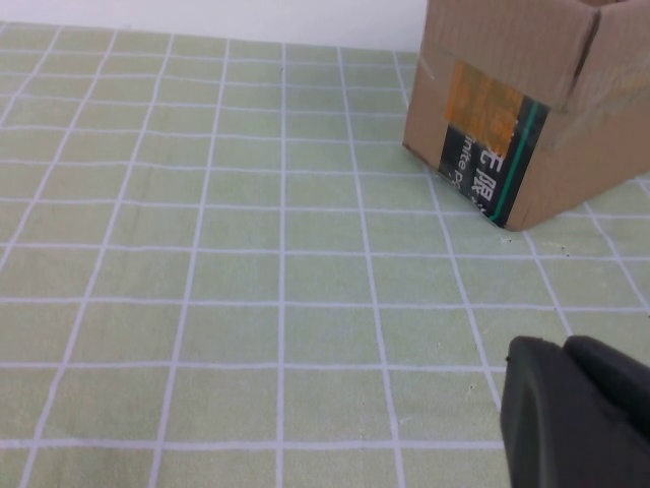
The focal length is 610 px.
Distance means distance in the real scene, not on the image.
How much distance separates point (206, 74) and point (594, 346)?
506mm

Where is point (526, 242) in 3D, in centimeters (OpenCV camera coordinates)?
(13.0, -0.6, 38.8)

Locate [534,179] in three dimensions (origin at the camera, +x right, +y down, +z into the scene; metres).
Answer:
(0.127, -0.043, 0.368)

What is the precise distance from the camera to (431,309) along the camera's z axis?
13.36 inches

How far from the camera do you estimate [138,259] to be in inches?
14.60

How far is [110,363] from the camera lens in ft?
1.023

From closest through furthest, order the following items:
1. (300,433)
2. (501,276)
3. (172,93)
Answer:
(300,433) < (501,276) < (172,93)

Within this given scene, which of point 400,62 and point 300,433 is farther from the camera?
point 400,62

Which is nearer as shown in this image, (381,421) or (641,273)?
(381,421)

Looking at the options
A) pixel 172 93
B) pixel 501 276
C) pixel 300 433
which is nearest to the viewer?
pixel 300 433

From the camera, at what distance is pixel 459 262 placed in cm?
37.0

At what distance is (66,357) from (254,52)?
14.73 inches

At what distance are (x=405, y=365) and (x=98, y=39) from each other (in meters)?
0.474

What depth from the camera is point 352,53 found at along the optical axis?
1.937 ft

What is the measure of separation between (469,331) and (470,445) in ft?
0.225

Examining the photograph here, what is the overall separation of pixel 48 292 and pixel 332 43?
14.83 inches

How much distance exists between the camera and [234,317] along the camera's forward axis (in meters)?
0.335

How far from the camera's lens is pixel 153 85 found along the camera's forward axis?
1.767 feet

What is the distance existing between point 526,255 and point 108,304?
0.249 meters

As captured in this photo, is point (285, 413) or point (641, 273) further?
point (641, 273)

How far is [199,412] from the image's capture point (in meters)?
0.290

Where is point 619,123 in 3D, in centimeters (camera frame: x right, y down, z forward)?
(18.5, -8.0, 38.5)

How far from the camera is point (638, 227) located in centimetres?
40.4
